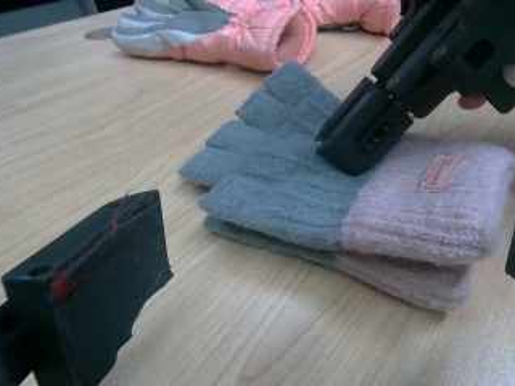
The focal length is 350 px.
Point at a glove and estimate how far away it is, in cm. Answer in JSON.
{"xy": [250, 34], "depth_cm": 28.3}
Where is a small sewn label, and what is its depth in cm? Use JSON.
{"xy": [444, 163], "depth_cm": 14.4}
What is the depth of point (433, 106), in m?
0.143
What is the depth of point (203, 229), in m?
0.170
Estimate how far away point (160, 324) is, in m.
0.133
